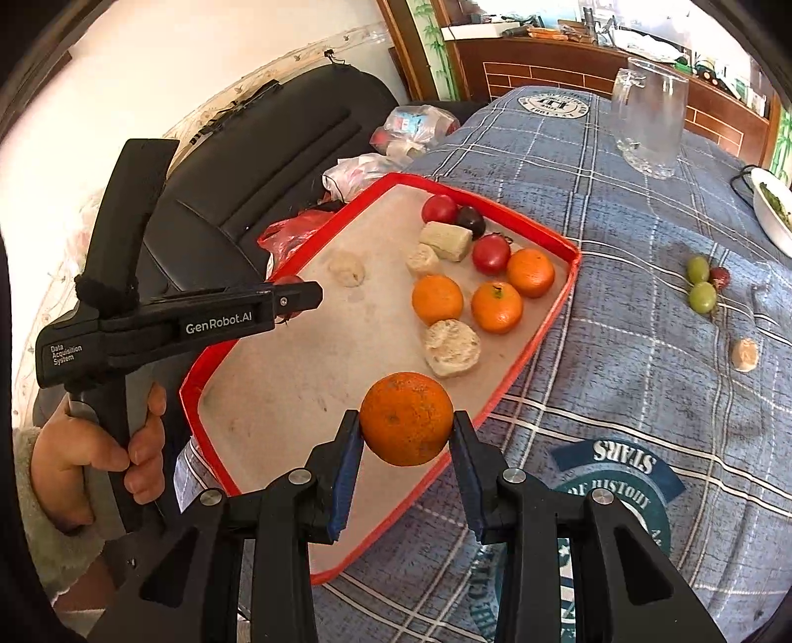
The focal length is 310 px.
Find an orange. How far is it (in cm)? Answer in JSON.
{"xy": [405, 411], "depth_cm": 10.4}
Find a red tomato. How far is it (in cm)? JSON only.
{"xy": [438, 208], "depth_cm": 23.9}
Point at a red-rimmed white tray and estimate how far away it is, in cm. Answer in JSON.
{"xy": [260, 398], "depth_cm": 22.5}
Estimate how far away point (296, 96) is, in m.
0.722
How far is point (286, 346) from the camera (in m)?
0.242
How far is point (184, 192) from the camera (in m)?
0.625
